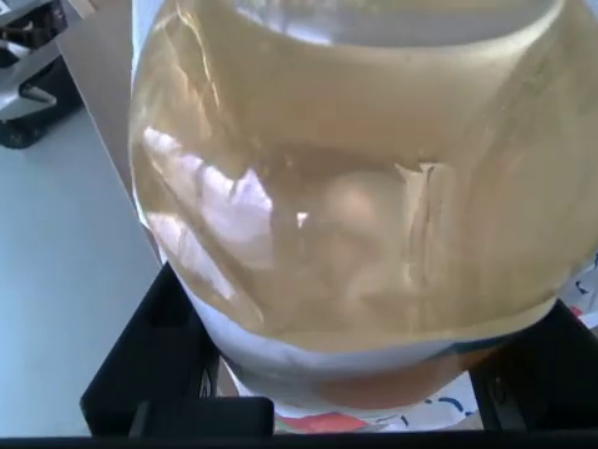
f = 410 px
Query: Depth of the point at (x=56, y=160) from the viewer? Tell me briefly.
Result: From the viewpoint of this photo, the point at (x=56, y=160) is 1.47 m away.
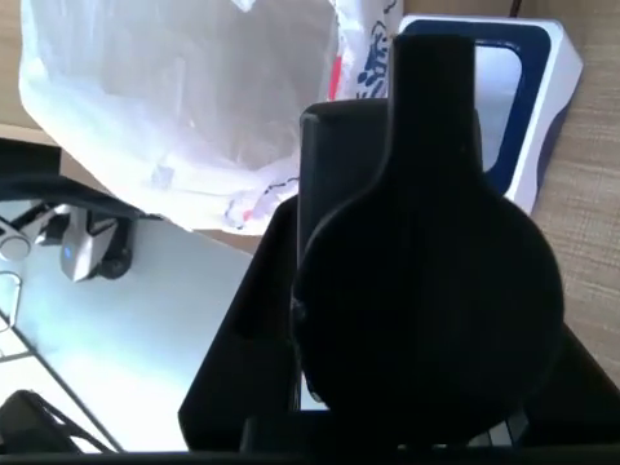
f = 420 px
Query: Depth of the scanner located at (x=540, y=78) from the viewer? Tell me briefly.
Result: From the viewpoint of this photo, the scanner located at (x=540, y=78) is 0.20 m away.
